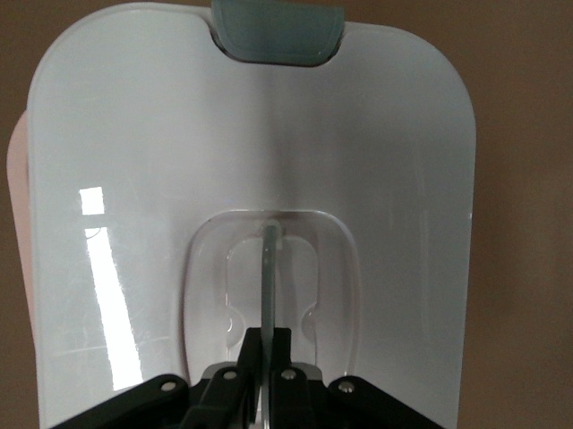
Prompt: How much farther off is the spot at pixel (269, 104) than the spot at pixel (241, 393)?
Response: 7.2 cm

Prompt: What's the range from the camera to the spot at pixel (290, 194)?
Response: 19.0 cm

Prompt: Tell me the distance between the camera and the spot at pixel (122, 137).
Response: 17.2 cm

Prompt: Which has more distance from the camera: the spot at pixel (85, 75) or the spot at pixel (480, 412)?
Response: the spot at pixel (480, 412)

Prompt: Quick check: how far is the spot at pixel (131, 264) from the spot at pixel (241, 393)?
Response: 10.4 cm

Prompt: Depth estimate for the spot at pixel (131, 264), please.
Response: 18.1 cm

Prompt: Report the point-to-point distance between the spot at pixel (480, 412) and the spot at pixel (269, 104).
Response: 41.2 cm

